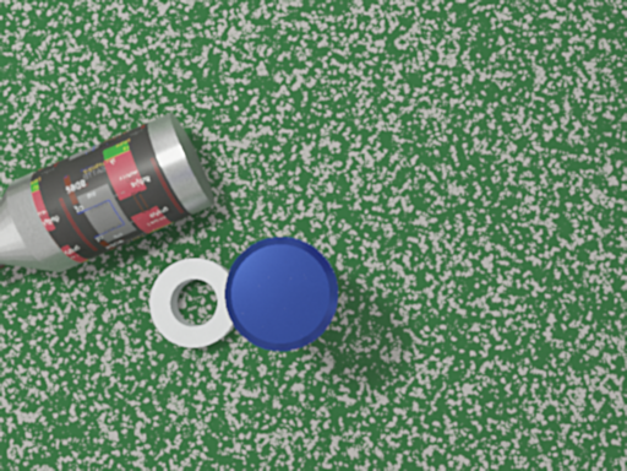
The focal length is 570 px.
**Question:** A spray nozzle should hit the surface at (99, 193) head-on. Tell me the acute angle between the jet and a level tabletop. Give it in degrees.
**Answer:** 79

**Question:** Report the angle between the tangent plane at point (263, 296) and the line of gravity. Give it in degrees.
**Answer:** 90

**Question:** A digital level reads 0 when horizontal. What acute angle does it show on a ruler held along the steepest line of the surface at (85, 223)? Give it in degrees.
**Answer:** 34

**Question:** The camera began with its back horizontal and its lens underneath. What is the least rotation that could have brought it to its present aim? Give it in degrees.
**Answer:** 5

